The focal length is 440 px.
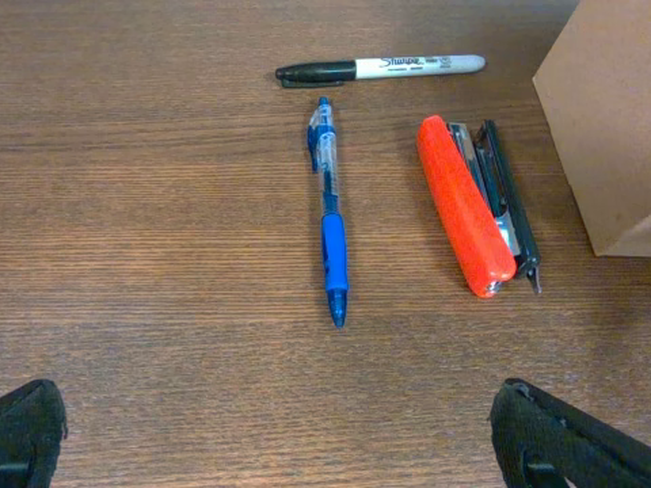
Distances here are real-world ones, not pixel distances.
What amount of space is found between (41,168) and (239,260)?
131 mm

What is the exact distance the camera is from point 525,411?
87mm

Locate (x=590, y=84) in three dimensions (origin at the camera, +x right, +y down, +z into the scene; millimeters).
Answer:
(140, -85, 246)

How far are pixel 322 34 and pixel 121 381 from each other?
26.1 cm

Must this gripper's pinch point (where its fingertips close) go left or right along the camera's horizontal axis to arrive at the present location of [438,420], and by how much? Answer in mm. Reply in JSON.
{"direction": "right", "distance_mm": 57}

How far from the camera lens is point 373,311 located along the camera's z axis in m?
0.211

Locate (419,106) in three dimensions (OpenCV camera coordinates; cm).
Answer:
(5.8, -8.6, 28.3)

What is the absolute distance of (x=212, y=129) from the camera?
0.856 feet

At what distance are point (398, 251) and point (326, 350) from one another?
6.4 cm

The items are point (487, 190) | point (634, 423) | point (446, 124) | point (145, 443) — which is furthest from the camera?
point (446, 124)

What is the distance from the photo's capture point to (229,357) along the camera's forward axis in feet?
0.635

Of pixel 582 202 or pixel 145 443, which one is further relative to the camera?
pixel 582 202

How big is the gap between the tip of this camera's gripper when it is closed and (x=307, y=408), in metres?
0.098

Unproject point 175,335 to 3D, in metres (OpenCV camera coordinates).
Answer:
(-0.069, 0.042, 0.196)

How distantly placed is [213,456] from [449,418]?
0.325 feet

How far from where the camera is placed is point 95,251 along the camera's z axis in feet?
0.700

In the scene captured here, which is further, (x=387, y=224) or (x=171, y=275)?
(x=387, y=224)

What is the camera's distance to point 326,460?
0.579 ft

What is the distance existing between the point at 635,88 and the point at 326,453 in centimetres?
21.8

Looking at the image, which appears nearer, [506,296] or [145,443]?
[145,443]

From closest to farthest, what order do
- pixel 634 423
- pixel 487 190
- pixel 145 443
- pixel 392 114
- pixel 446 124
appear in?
pixel 145 443
pixel 634 423
pixel 487 190
pixel 446 124
pixel 392 114

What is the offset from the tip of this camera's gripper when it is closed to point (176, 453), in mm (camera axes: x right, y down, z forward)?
(-50, 51, 77)

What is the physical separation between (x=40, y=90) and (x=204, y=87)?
10.7cm

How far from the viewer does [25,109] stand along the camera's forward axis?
10.17 inches

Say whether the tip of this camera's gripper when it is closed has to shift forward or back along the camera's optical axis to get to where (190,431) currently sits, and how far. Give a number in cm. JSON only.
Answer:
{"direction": "forward", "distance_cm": 8.2}

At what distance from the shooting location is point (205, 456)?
0.567ft

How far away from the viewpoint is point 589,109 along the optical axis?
0.249m
